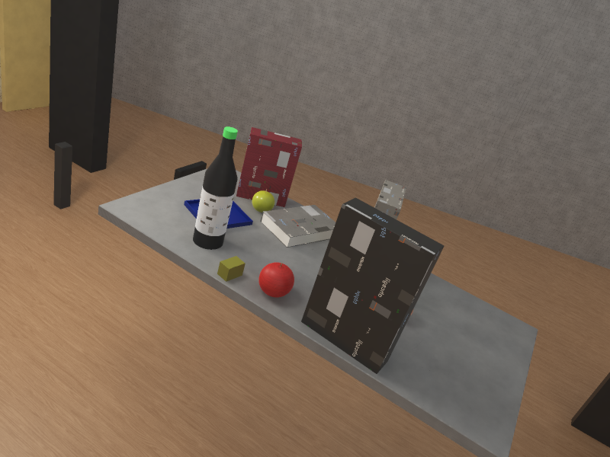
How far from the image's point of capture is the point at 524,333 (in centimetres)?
127.8

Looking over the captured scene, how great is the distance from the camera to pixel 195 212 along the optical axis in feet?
4.333

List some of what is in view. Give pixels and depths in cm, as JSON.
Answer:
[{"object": "block", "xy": [231, 268], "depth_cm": 111.6}, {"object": "bottle", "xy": [216, 196], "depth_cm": 114.3}, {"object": "box", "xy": [369, 282], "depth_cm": 95.2}, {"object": "book", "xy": [298, 225], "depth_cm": 137.1}]

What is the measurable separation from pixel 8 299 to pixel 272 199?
1.194m

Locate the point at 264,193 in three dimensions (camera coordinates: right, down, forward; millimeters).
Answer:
(-116, -99, 1417)

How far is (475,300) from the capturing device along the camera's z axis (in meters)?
1.349

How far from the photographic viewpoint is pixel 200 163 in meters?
2.832

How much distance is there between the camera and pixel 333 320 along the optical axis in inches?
40.48

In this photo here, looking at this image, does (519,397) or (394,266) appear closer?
(394,266)

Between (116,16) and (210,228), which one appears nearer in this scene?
(210,228)

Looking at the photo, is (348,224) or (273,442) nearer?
(348,224)

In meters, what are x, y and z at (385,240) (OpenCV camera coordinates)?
(0.147, 0.022, 0.905)

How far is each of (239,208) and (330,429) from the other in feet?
2.988

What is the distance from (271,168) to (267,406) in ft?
2.926

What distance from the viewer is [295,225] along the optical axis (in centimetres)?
136.6

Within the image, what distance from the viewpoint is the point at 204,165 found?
285.2cm

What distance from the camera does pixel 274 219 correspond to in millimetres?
1360

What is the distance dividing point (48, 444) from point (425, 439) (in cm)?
128.4
